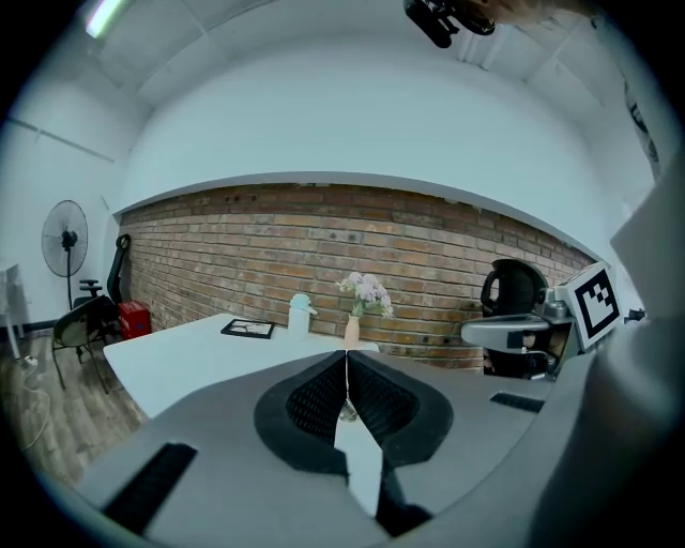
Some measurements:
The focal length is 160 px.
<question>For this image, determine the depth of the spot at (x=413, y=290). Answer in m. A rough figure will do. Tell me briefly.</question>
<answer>Looking through the camera, the spot at (x=413, y=290) is about 0.66 metres away.</answer>
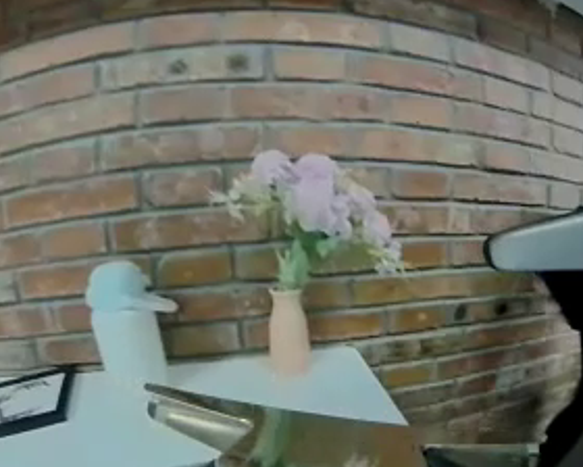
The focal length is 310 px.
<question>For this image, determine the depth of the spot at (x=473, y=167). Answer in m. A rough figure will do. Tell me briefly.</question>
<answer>Looking through the camera, the spot at (x=473, y=167) is about 0.51 metres away.</answer>
